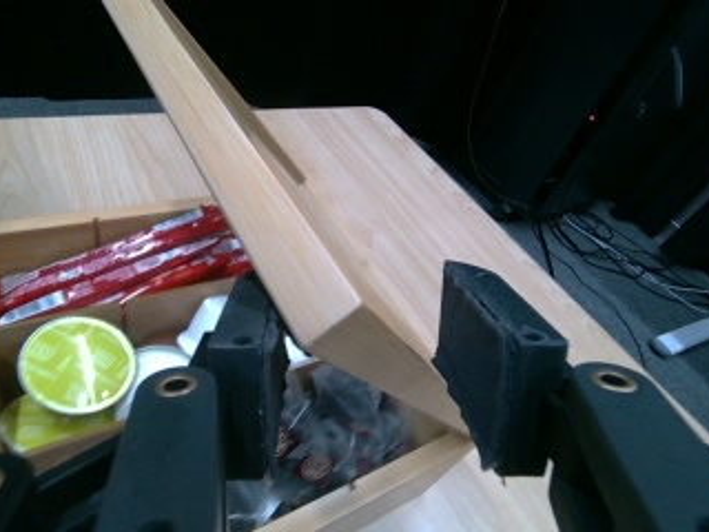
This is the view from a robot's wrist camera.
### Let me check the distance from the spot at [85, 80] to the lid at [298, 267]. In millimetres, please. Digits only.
1543

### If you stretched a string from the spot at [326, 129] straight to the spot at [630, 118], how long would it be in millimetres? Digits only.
1301

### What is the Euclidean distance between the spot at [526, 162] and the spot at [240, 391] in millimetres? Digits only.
1723

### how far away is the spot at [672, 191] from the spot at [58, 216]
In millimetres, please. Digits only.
2234

